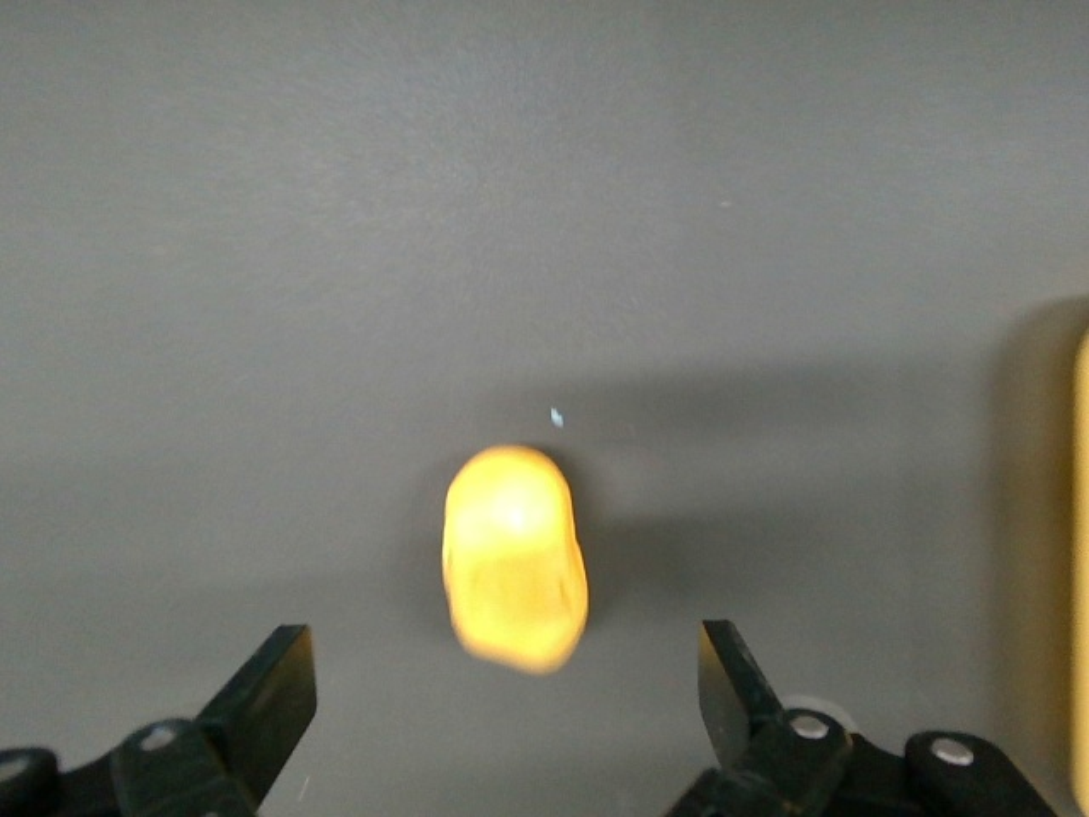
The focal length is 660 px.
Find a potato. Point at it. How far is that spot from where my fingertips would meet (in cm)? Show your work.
Where the fingertips would meet: at (508, 665), depth ≈ 16.4 cm
Potato: at (516, 557), depth ≈ 25.8 cm
Ahead = object depth - fingertip depth = 25.8 - 16.4 = 9.4 cm
Right of the fingertips ≈ -0.3 cm
Down from the fingertips ≈ -0.7 cm
Distance = √(ahead² + right² + down²) = √(9.4² + (-0.3)² + (-0.7)²) = 9.4 cm
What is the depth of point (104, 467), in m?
0.29
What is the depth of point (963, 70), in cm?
26.7
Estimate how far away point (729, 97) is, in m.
0.27
